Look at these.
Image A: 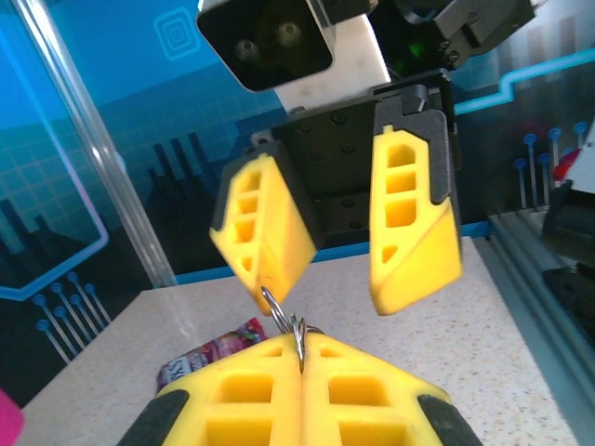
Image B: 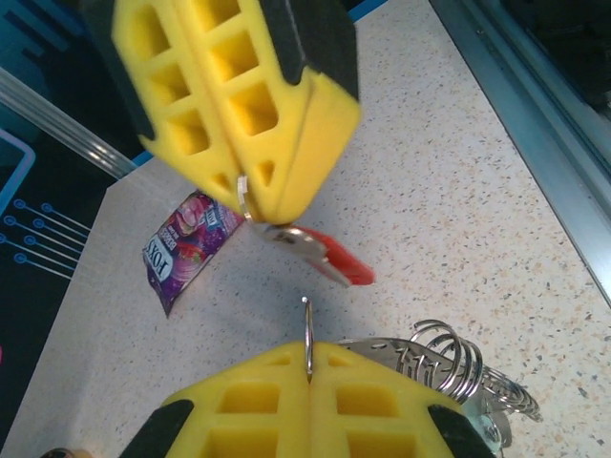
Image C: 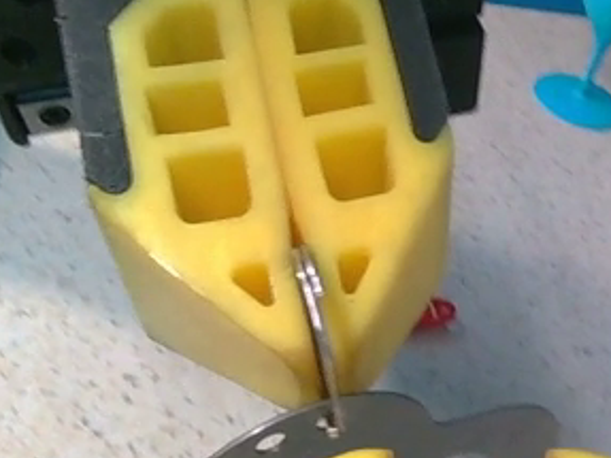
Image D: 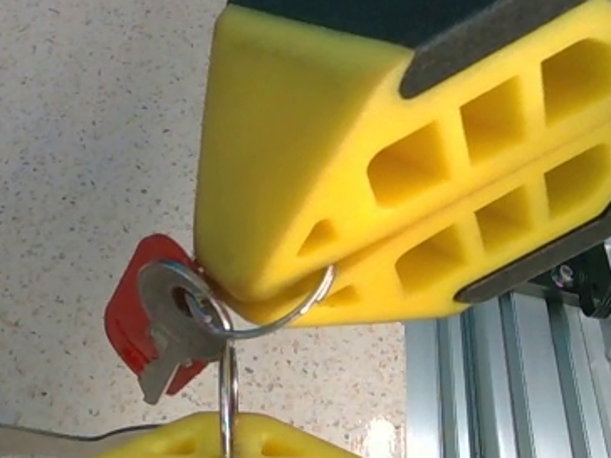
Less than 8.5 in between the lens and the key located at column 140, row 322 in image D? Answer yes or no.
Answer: Yes.
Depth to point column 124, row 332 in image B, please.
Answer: 18.7 in.
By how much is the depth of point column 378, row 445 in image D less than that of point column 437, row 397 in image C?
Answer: 3.2 in.
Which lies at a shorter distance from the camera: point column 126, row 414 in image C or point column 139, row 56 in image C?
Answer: Point column 139, row 56 in image C.
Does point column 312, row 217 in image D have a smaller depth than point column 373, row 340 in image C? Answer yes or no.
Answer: Yes.
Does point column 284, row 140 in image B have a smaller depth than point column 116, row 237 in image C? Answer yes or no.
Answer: Yes.
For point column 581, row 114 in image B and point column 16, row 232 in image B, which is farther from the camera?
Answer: Point column 16, row 232 in image B.
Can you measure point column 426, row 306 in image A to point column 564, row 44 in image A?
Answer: 17.8 in.
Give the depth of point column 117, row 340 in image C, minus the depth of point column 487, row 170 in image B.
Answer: 3.9 in.
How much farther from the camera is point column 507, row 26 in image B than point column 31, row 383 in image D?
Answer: 3.4 in.
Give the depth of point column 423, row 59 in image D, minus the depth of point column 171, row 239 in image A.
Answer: -30.4 in.
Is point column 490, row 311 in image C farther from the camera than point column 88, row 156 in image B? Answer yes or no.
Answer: No.
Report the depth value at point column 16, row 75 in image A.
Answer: 25.3 in.
